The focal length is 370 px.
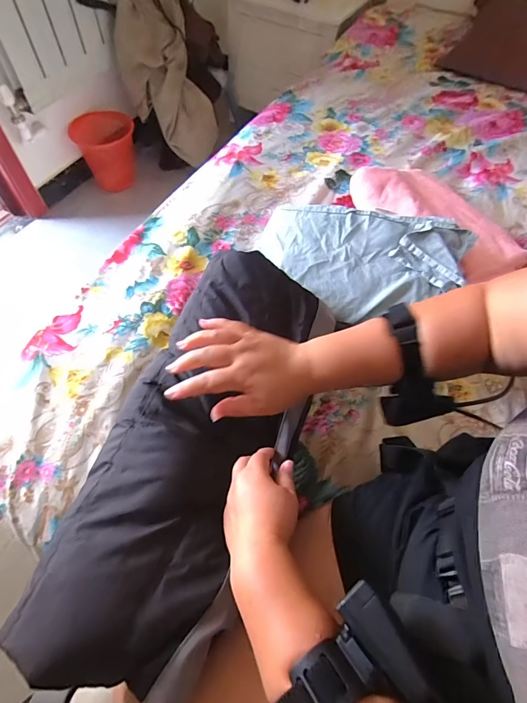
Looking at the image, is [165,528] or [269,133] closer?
[165,528]

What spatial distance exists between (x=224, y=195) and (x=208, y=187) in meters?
0.042

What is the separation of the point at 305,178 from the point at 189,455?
0.717 metres

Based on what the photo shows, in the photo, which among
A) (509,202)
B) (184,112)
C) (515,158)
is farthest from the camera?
(184,112)

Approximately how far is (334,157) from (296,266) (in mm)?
475

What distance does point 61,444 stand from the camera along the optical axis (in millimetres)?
512

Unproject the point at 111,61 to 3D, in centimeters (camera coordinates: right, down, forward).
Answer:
(-50.2, -94.6, 118.1)

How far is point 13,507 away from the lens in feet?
1.574

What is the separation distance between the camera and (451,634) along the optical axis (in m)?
0.281

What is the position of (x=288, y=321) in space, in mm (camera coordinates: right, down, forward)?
(31, -40, 492)

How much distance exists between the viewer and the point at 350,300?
590mm

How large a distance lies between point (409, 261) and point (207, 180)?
47.7 centimetres

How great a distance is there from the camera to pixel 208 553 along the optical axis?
1.183 ft

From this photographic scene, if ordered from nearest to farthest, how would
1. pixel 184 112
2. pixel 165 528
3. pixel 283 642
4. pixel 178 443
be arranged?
pixel 283 642
pixel 165 528
pixel 178 443
pixel 184 112

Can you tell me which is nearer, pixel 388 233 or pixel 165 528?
pixel 165 528

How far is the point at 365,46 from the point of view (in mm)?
1206

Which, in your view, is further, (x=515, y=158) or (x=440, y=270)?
(x=515, y=158)

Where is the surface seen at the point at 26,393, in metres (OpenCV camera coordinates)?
(-0.363, 0.063, 0.550)

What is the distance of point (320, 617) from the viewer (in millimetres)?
279

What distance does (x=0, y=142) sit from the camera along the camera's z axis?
3.642ft

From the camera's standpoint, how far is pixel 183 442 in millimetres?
414

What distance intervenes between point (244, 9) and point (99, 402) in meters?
1.517

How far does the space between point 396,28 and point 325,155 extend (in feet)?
2.479
